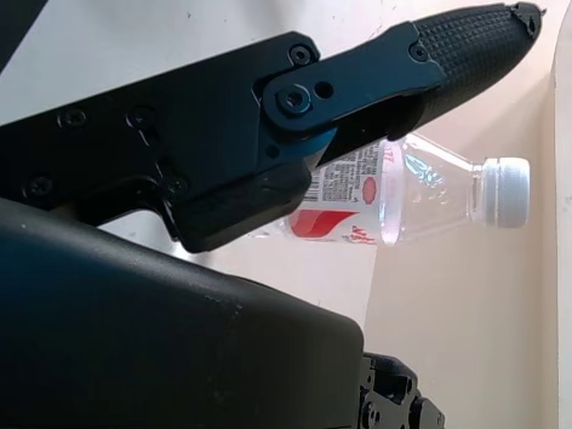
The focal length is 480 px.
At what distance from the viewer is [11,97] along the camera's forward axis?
167mm

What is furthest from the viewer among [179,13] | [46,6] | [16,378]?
[179,13]

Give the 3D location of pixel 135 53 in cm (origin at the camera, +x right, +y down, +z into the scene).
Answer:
(-6.8, -7.2, 21.9)

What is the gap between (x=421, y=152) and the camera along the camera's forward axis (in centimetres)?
20.8

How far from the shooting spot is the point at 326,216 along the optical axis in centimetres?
21.5

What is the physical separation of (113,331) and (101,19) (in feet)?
0.59

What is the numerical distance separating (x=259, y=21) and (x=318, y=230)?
18.1 cm

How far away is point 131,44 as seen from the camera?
0.709 ft

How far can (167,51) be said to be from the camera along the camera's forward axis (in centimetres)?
24.0

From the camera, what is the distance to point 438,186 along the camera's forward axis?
206 millimetres

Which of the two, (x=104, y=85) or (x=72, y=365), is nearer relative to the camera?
(x=72, y=365)

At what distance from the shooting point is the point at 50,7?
17.8 cm

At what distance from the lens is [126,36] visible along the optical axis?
0.21 m

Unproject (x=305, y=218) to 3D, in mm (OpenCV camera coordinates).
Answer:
(9, 2, 219)

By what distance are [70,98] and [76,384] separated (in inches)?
6.28

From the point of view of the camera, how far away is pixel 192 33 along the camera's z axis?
0.26 metres

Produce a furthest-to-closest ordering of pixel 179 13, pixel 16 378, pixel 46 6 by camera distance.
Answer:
pixel 179 13, pixel 46 6, pixel 16 378

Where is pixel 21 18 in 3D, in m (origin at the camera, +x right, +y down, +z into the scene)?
(-0.090, -0.067, 0.168)

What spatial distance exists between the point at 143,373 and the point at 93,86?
0.17 m

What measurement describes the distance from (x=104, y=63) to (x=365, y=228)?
131mm

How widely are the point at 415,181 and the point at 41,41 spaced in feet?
0.50

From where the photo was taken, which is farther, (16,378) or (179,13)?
(179,13)

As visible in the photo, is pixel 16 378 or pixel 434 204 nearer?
pixel 16 378
